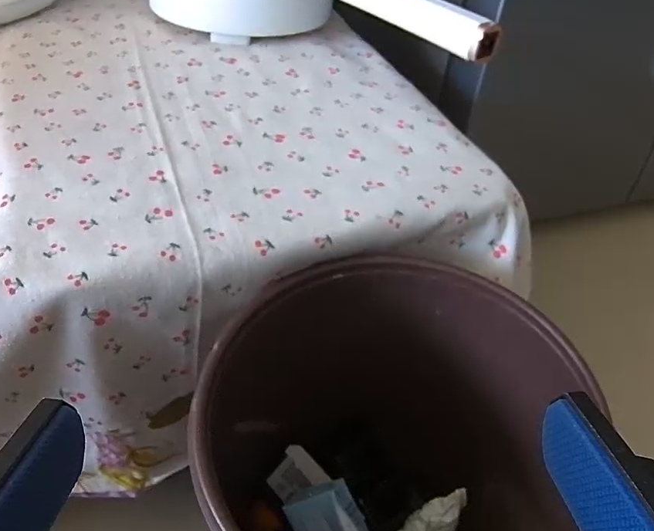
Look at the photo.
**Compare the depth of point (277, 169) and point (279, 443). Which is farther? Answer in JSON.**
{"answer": "point (279, 443)"}

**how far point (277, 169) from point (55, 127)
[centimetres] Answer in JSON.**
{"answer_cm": 18.4}

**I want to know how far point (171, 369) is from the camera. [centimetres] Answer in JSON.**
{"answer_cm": 36.6}

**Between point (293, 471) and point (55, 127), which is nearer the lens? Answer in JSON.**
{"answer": "point (55, 127)"}

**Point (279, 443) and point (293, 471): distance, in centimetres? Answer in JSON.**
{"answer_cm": 2.8}

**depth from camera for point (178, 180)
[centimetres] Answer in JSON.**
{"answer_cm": 37.1}

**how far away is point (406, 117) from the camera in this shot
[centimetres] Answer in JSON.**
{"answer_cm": 48.5}

